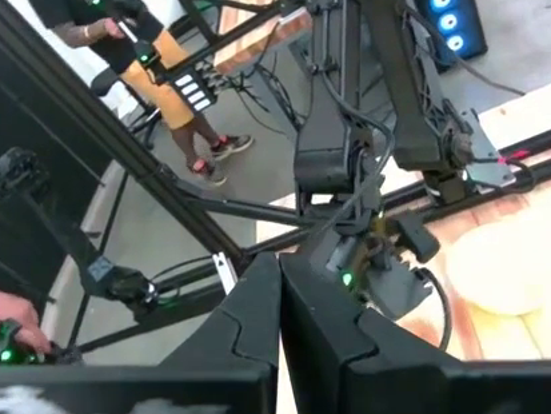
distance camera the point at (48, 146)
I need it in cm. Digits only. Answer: 313.7
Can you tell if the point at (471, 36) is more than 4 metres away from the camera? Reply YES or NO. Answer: NO
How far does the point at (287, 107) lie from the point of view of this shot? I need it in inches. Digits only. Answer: 74.4
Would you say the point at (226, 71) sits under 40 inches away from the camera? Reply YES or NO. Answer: NO
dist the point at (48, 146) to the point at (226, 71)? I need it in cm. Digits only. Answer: 213.4
